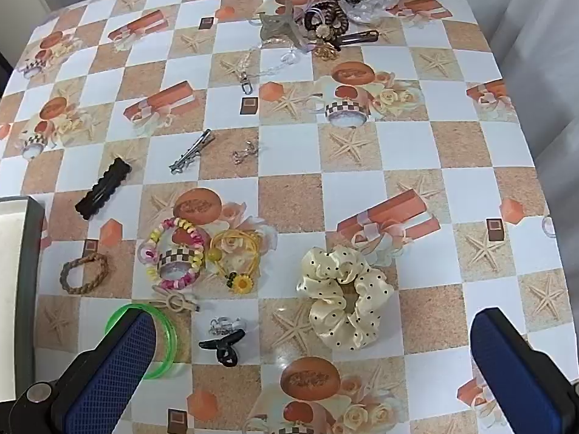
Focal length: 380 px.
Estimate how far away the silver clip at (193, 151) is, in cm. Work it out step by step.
Real size ≈ 6.4 cm
Edge pixels: (173, 173), (212, 131)
Size in pixels = √((212 - 173)² + (173 - 131)²) = 57 px
Depth = focal length × real size / size in pixels = 380 × 6.4 / 57 = 42.7 cm
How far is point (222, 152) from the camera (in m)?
0.403
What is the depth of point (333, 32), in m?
0.460
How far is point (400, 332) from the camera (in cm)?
33.0
